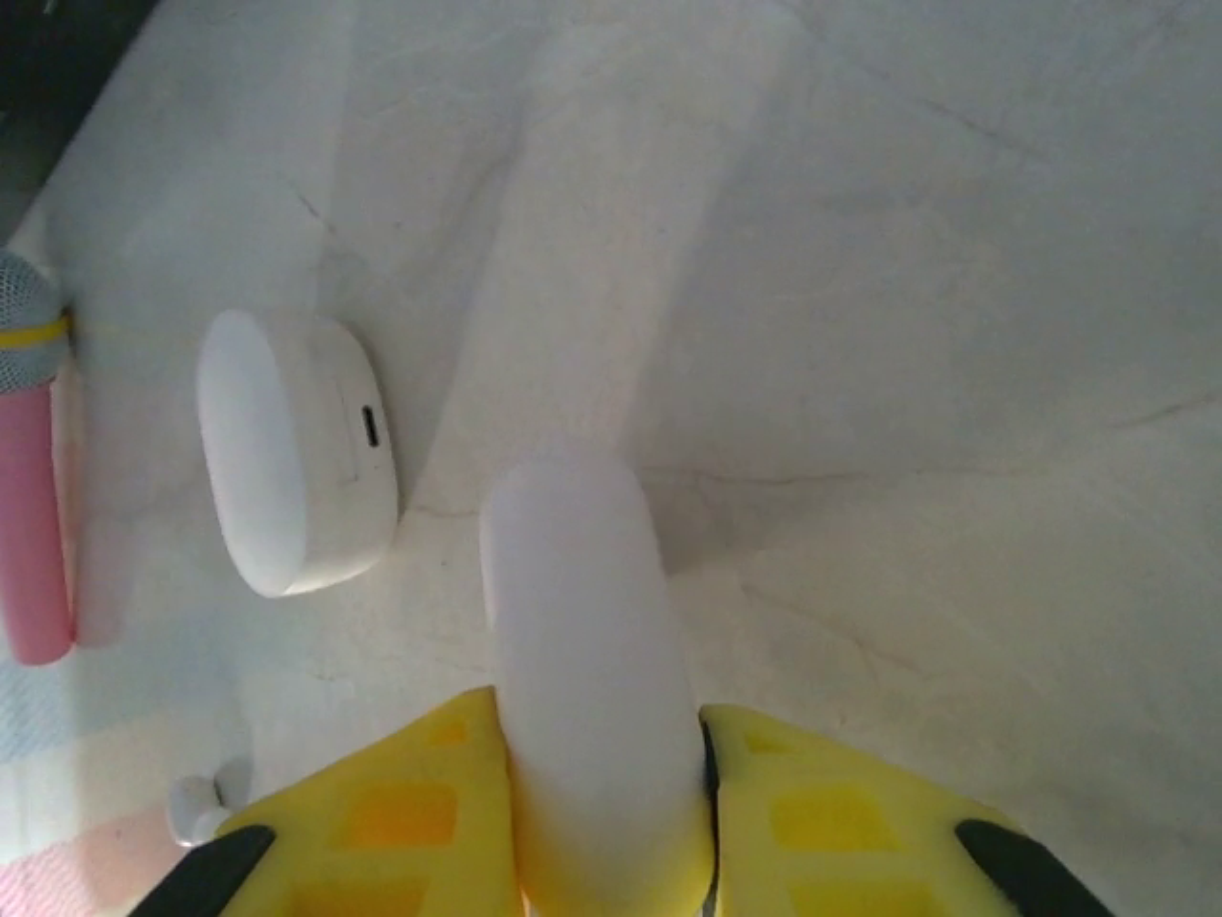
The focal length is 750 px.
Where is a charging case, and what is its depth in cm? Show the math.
Location: (291, 402)
Endpoints: (271, 316), (325, 586)
Apparent size = √((325 − 271)² + (586 − 316)²) = 275 px
Actual size ≈ 5.5 cm
Depth = focal length × actual size / apparent size = 750 × 5.5 / 275 = 15.0 cm
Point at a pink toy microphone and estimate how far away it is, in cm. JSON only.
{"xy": [31, 316], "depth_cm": 26.9}
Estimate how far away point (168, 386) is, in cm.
23.6
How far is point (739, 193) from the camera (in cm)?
10.2
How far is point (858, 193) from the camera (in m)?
0.091
